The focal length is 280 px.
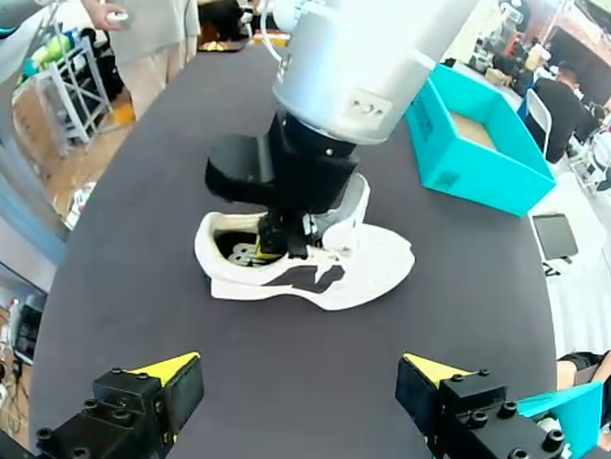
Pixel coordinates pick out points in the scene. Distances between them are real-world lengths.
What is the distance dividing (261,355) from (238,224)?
168mm

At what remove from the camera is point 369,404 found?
0.979 feet

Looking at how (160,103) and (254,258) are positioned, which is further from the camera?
(160,103)

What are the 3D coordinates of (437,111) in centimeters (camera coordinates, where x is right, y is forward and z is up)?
(25.4, 45.8, 23.5)

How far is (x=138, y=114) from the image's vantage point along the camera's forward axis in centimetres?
95.8

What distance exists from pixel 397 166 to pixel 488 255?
10.01 inches

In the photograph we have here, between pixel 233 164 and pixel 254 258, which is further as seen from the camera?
pixel 254 258

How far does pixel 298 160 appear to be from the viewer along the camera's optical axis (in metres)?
0.198

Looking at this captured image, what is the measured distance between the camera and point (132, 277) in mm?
349

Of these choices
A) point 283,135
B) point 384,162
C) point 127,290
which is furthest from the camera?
point 384,162

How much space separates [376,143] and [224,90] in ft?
1.897

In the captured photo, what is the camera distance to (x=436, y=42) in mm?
123

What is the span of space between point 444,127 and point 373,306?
342mm

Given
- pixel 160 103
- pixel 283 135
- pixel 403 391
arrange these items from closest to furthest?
1. pixel 403 391
2. pixel 283 135
3. pixel 160 103

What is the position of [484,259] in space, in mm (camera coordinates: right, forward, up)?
(339, 440, -48)

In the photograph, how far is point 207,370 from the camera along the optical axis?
0.300 m

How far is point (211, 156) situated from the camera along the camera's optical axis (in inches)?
8.16

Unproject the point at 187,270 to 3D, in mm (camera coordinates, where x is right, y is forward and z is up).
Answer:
(-169, 368, -56)

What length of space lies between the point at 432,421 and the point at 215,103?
2.228 ft

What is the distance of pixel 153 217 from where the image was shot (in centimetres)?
40.6

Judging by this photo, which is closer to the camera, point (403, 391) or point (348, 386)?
point (403, 391)

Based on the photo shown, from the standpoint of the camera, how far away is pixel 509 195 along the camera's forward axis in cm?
46.8

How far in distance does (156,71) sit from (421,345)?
118.1 centimetres
